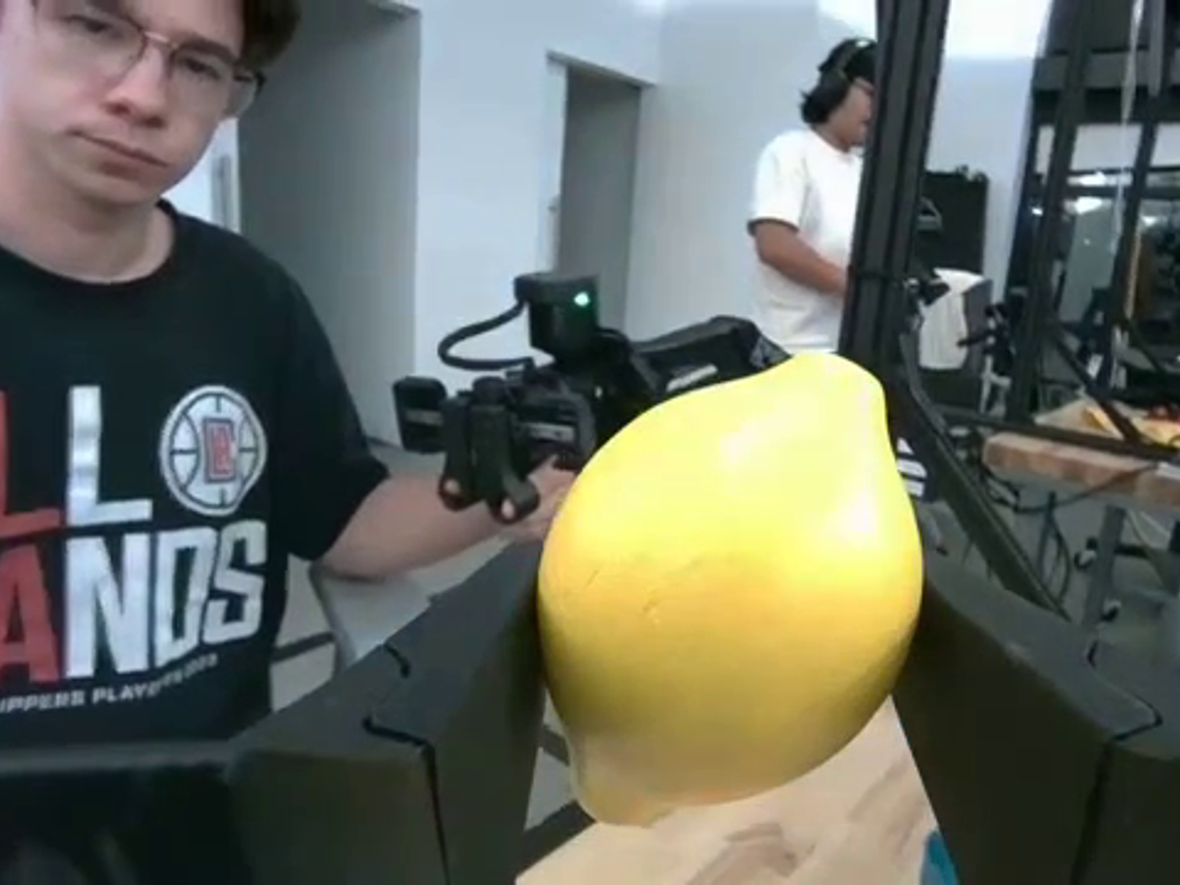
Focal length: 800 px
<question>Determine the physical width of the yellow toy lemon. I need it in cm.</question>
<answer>4.3</answer>
